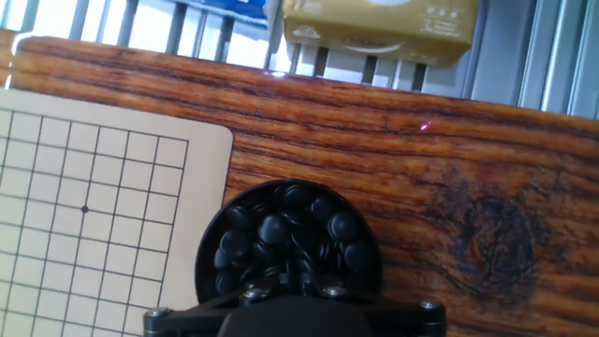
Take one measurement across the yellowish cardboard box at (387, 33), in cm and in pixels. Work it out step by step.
True size: about 13.2 cm
Endpoints: (284, 33), (473, 33)
Size in the image = 473 - 284 = 189 px
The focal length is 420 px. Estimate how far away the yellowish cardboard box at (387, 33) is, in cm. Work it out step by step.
Depth = focal length * true size / size in the image = 420 * 13.2 / 189 = 29.3 cm
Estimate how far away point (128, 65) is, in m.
0.355
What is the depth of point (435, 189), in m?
0.344
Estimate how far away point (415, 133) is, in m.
0.344
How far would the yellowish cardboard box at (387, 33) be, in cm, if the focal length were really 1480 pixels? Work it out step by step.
Depth = focal length * true size / size in the image = 1480 * 13.2 / 189 = 103.4 cm
